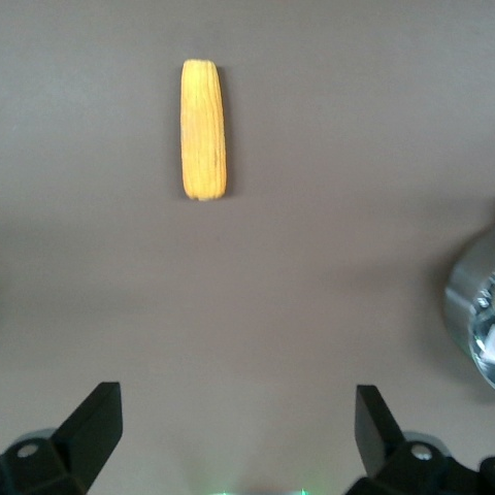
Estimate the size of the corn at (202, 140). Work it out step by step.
Physical span ≈ 15.4 cm
Opposite edges: (199, 59), (205, 199)
Span in pixels = √((205 - 199)² + (199 - 59)²) = 140 px
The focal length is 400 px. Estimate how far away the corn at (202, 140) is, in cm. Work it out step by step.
Distance from the camera = focal length · physical span / span in pixels = 400 · 15.4 / 140 = 44.0 cm
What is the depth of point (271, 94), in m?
0.47
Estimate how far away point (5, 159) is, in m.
0.49
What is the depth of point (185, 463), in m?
0.64
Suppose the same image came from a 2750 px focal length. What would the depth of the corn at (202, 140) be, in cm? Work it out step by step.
Distance from the camera = focal length · physical span / span in pixels = 2750 · 15.4 / 140 = 302.5 cm
